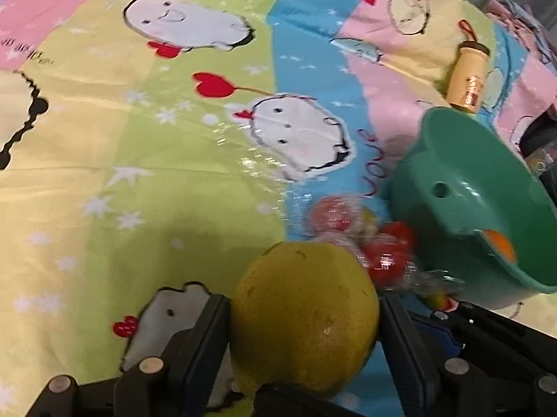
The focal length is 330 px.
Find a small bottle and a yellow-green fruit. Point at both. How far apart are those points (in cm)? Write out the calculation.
Small bottle: at (541, 159), depth ≈ 71.0 cm
Yellow-green fruit: at (306, 305), depth ≈ 9.9 cm
Gap across the image ≈ 65.1 cm
Depth gap = 71.0 - 9.9 = 61.1 cm
Straight-line distance = √(gap across the image² + depth gap²) = √(65.1² + 61.1²) = 89.3 cm
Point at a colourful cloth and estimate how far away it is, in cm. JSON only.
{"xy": [115, 126], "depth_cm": 19.8}
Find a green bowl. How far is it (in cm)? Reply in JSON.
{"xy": [448, 194], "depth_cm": 20.5}
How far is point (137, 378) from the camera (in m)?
0.068
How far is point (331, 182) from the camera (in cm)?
26.8
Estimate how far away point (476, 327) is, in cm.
13.2
